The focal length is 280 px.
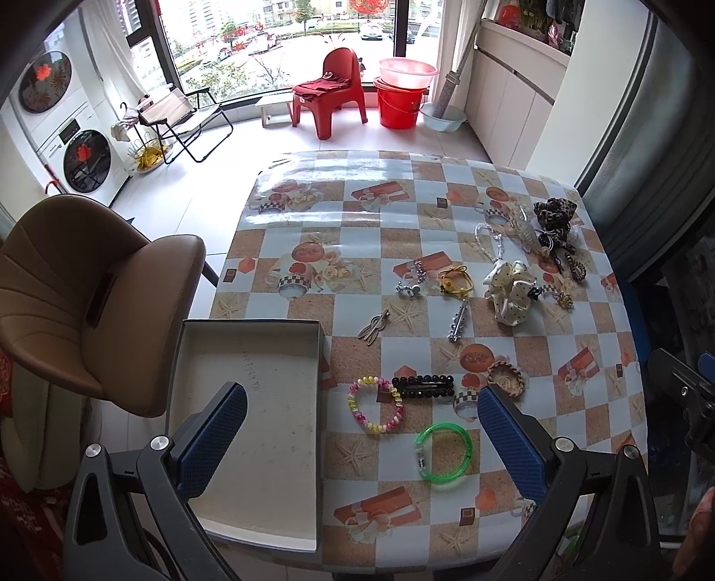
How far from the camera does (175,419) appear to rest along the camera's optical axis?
29.4 centimetres

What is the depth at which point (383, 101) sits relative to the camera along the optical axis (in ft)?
4.552

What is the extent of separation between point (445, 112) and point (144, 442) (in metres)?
2.477

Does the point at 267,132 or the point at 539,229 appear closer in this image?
the point at 539,229

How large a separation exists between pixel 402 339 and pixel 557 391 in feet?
0.844

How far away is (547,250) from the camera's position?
41.9 cm

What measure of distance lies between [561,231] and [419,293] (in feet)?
1.077

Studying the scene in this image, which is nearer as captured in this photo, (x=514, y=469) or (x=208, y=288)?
(x=514, y=469)

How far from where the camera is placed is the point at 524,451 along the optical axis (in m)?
0.070

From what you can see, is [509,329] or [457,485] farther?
[509,329]

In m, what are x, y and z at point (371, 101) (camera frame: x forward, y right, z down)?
(1.637, 0.079, -1.517)

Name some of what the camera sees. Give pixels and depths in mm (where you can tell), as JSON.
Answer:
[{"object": "cream dotted scrunchie", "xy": [510, 297], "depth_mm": 369}, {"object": "silver clip", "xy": [458, 321], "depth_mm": 371}, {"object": "yellow hair tie", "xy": [456, 282]}, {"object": "pastel bead bracelet", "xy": [376, 405]}, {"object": "open grey box", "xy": [250, 402]}, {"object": "woven brown bracelet", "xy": [505, 379]}]

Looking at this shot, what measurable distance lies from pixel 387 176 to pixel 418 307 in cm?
28.1

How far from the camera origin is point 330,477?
29.1cm

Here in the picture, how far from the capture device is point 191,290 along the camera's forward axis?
1.921ft

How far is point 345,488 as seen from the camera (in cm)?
28.5

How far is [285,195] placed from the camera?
488 millimetres

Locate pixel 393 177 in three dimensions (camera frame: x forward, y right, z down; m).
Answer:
(0.500, 0.063, -0.253)
